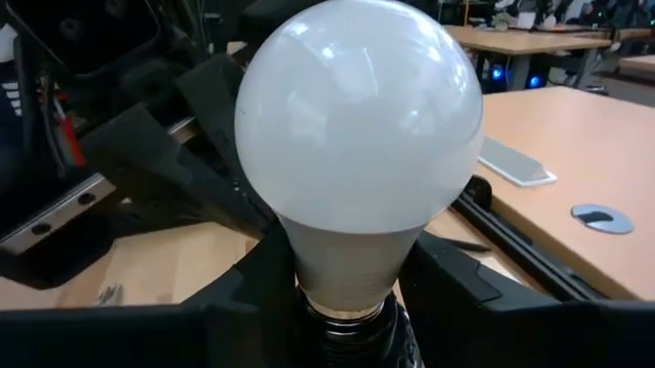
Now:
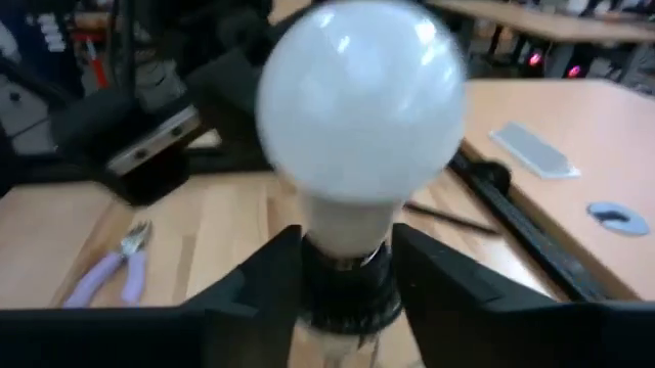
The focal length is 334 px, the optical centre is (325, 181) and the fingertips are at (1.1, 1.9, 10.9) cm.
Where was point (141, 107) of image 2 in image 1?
[57, 174]
